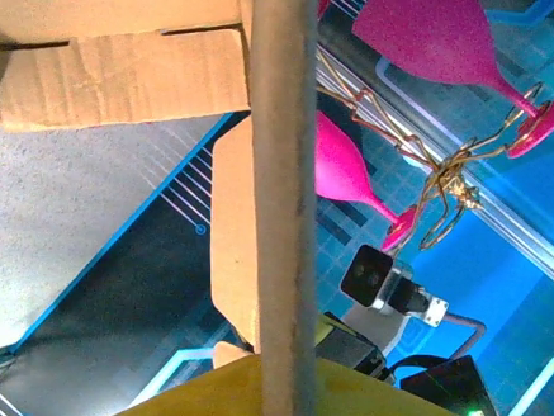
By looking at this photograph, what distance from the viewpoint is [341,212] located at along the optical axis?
874 mm

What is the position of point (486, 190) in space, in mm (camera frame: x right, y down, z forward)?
(363, -30, 850)

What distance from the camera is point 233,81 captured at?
11.14 inches

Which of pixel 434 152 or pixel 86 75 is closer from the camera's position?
pixel 86 75

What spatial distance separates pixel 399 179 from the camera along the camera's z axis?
0.88 m

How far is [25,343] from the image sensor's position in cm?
83.5

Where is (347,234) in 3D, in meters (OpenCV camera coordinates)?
(0.125, 0.046, 0.871)

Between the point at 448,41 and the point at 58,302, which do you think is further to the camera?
the point at 58,302

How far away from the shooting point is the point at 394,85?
2.629 feet

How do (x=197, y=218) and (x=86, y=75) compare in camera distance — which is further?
(x=197, y=218)

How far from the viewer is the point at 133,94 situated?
283mm

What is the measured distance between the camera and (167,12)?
0.834ft

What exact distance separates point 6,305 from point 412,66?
0.56 metres

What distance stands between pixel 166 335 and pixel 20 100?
0.63m

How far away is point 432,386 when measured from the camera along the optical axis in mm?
355

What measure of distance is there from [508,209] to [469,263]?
4.50 inches

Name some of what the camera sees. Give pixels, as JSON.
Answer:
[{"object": "gold wire stand", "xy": [453, 171]}]

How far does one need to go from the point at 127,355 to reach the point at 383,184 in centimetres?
53.4
